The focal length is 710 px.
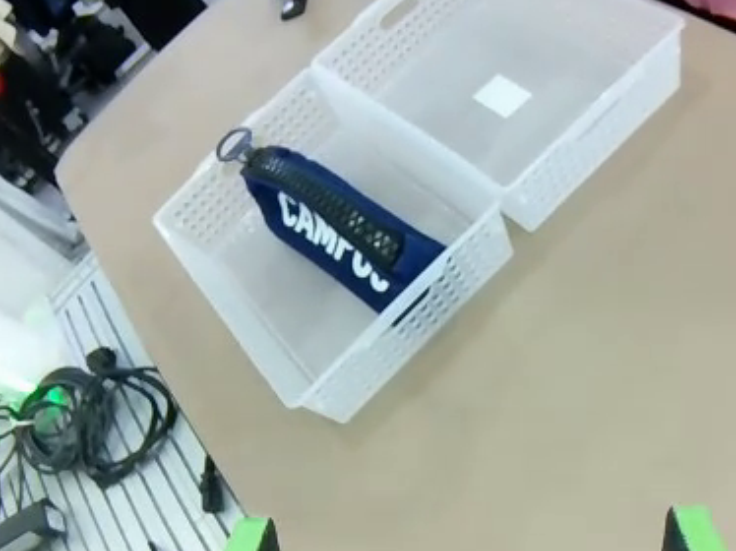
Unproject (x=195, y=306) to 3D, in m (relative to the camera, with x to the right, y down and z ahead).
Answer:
(-0.171, 0.029, 0.700)

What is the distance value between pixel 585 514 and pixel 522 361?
124mm

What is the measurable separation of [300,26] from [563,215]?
0.479 metres

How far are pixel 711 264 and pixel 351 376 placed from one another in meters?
0.275

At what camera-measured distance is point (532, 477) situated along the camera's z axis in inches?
18.27

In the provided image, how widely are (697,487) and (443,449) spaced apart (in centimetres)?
18.3

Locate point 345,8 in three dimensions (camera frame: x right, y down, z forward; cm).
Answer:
(-3.4, -32.8, 84.5)

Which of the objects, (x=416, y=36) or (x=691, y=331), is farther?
(x=416, y=36)

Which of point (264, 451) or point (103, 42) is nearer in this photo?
point (264, 451)

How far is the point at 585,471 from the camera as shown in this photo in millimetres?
449

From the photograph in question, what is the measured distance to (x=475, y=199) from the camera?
21.40 inches

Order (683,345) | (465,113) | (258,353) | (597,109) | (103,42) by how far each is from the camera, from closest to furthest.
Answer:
(683,345), (597,109), (258,353), (465,113), (103,42)

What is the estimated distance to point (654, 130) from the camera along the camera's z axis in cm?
55.7

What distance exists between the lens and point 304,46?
84.3 centimetres

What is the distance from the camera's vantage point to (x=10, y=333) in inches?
36.24

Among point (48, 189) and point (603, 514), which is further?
point (48, 189)

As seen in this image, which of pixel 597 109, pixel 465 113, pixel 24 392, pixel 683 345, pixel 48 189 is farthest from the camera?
pixel 48 189

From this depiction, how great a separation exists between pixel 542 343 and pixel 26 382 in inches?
28.98

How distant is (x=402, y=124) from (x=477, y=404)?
23.0 centimetres

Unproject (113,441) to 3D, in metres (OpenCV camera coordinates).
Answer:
(-0.328, 0.204, 0.859)

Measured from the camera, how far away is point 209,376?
2.113 feet

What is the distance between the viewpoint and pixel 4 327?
916mm

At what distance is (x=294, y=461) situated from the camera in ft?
1.833
